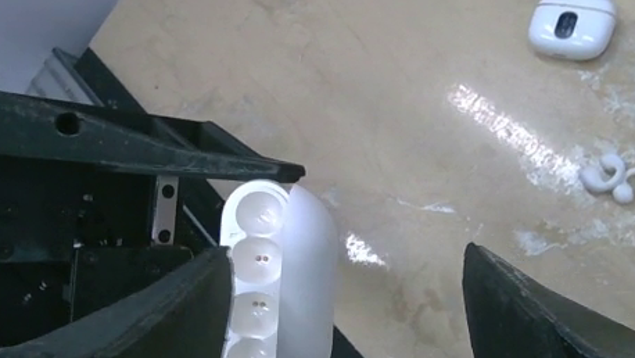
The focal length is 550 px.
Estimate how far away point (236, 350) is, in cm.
16.4
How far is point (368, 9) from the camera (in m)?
0.47
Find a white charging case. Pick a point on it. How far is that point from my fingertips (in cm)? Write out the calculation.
Where the fingertips would meet: at (345, 257), depth ≈ 14.9 cm
White charging case: at (571, 22), depth ≈ 35.8 cm
Forward = object depth - fingertip depth = 35.8 - 14.9 = 20.9 cm
Right of the fingertips ≈ 14.8 cm
Down from the fingertips ≈ -12.9 cm
Straight-line distance = √(forward² + right² + down²) = √(20.9² + 14.8² + (-12.9)²) = 28.7 cm
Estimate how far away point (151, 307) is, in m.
0.10
